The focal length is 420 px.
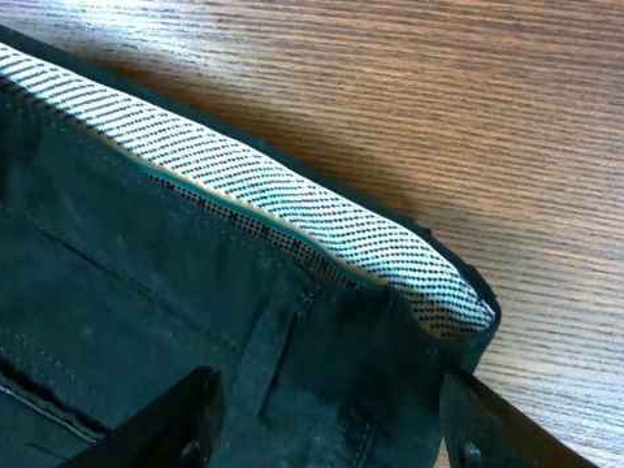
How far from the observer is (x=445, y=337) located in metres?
0.120

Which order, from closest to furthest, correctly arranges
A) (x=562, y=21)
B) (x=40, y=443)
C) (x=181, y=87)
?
(x=562, y=21), (x=181, y=87), (x=40, y=443)

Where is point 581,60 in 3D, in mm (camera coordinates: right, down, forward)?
(77, -49, 115)

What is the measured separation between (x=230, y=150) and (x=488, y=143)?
78 mm

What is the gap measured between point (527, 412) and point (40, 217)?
0.190m

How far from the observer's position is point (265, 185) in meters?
0.127

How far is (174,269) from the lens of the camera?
0.487ft

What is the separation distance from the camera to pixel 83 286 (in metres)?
0.158

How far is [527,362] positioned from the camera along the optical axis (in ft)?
0.473

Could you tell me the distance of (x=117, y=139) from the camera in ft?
0.450

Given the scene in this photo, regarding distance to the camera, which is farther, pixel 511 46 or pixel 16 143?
pixel 16 143

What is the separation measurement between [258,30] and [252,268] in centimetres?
7.5

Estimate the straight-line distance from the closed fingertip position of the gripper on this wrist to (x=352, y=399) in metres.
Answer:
0.043

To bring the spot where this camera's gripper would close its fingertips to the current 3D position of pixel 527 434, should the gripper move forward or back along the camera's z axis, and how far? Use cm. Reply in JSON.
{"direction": "back", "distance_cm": 3.4}

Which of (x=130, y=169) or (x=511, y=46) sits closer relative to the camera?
(x=511, y=46)

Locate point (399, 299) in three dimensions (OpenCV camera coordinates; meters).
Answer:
(0.026, 0.019, 0.124)

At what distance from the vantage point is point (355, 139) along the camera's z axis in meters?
0.134

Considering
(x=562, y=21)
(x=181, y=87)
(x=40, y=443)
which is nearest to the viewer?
(x=562, y=21)

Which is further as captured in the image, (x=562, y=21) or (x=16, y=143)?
(x=16, y=143)

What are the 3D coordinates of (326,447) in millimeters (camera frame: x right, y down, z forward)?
(5, 70, 138)

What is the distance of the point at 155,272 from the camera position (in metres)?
0.150

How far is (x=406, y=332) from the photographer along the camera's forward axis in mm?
123

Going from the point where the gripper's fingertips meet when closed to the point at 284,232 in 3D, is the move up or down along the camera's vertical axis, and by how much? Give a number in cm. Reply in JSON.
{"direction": "up", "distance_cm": 3.5}

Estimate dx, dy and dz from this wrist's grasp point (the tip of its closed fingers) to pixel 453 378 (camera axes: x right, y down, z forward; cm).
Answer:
(2.5, -0.4, -0.8)

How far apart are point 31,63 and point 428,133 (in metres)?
0.121

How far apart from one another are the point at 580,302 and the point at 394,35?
0.342 ft

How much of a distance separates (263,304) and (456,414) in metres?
0.076
